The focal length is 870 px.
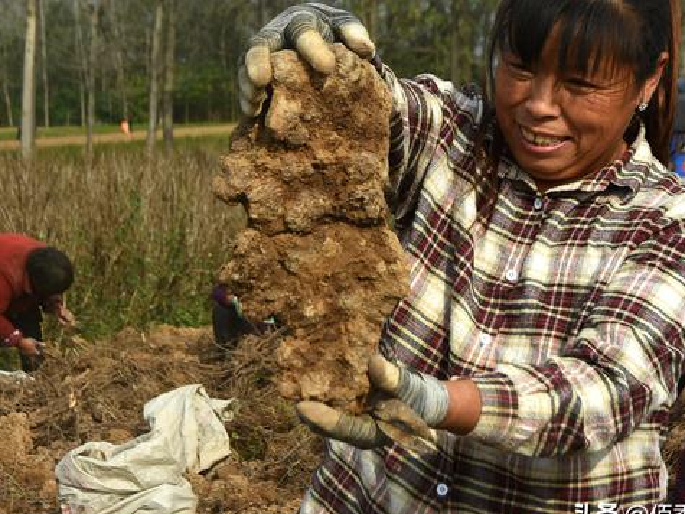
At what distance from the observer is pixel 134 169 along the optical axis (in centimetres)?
745

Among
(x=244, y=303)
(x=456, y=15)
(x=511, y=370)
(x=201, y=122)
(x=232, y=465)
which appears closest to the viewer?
(x=511, y=370)

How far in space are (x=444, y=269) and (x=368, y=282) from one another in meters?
0.13

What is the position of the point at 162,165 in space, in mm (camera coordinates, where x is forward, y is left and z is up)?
(7792, 1626, 826)

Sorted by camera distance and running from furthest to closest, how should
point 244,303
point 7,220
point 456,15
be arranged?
point 456,15 → point 7,220 → point 244,303

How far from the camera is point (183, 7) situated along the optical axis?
111 ft

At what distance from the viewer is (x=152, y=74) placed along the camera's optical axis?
1519 centimetres

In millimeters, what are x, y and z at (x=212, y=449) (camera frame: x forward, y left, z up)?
(3957, 589, -873)

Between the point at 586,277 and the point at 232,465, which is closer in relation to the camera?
the point at 586,277

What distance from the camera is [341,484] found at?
1.47 metres

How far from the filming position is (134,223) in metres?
6.55

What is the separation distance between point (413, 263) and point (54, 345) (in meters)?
4.42

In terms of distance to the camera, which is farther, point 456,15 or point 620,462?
point 456,15

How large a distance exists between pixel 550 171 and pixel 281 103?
43 cm

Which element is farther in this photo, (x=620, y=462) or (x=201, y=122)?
(x=201, y=122)

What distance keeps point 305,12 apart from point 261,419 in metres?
3.16

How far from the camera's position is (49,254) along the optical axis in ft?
15.9

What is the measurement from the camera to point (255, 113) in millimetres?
1395

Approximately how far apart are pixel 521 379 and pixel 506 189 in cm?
38

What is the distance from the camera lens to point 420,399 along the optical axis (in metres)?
1.11

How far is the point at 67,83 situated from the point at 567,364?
4305 centimetres

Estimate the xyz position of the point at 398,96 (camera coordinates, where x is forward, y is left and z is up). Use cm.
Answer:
(147, -9, 27)

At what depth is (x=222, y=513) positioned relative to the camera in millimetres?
3553
